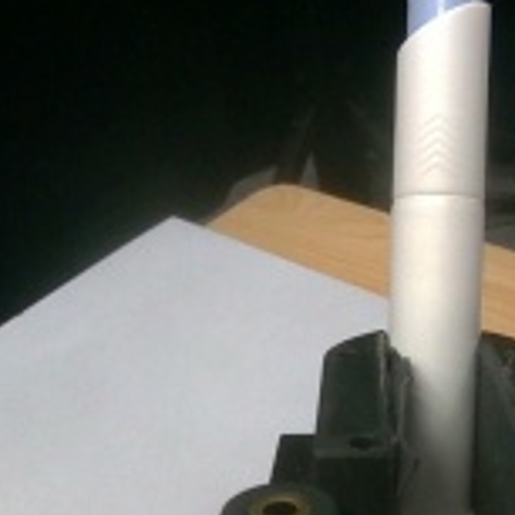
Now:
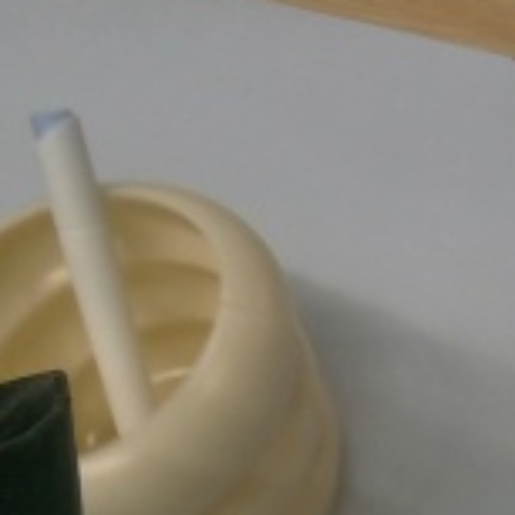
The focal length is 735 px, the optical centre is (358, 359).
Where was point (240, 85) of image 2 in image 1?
hidden
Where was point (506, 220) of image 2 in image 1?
out of view
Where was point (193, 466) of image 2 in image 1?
out of view
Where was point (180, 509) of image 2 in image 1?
out of view
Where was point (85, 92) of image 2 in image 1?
[281, 414]
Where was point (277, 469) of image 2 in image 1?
out of view
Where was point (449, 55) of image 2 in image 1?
out of view
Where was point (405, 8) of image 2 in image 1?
out of view
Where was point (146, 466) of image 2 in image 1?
out of view
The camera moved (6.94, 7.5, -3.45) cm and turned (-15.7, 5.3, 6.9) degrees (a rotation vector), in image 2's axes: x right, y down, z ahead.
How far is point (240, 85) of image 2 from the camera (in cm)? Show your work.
Same point in image 1: hidden, so can't triangulate
Depth by eye ≈ 36.1 cm
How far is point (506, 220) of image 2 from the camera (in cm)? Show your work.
Same point in image 1: out of view, so can't triangulate
Depth by eye ≈ 29.3 cm
